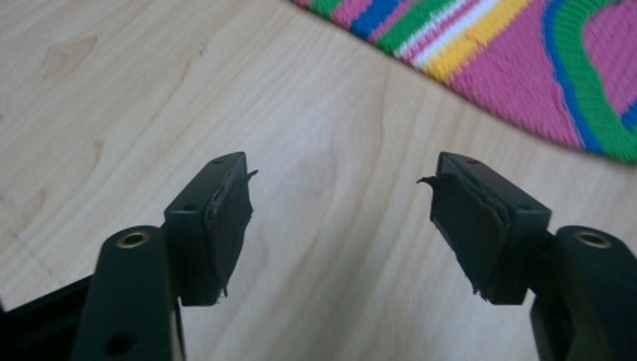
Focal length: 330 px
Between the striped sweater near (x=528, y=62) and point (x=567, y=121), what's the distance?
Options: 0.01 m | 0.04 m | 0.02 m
0.04 m
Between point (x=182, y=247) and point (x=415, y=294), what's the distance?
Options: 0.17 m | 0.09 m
0.09 m
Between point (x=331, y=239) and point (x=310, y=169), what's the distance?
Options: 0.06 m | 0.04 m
0.04 m
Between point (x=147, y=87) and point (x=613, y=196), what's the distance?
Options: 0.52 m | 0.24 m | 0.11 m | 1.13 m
0.24 m
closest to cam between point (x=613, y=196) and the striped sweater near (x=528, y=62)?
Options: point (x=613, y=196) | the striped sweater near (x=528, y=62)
point (x=613, y=196)
